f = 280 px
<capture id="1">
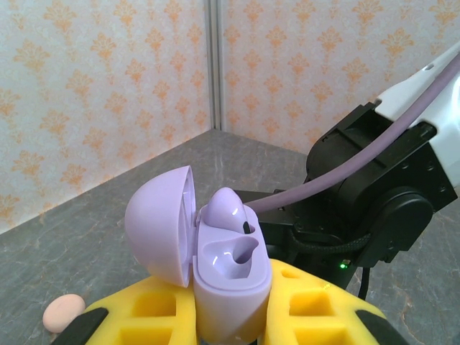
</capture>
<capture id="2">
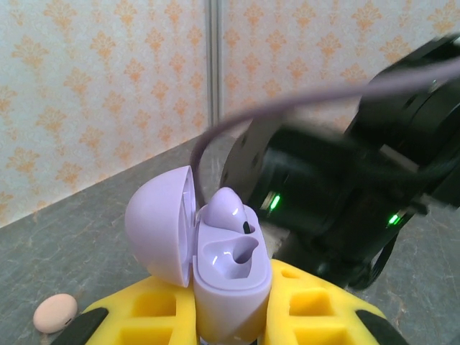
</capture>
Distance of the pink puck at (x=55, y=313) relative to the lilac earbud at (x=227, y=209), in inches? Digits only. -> 15.2
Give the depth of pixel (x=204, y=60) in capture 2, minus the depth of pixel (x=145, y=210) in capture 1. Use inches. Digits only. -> 31.0
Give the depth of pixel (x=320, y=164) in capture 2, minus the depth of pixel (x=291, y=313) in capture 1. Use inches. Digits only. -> 3.5
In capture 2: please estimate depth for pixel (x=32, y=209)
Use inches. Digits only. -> 22.9
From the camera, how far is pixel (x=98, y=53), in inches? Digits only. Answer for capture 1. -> 23.7
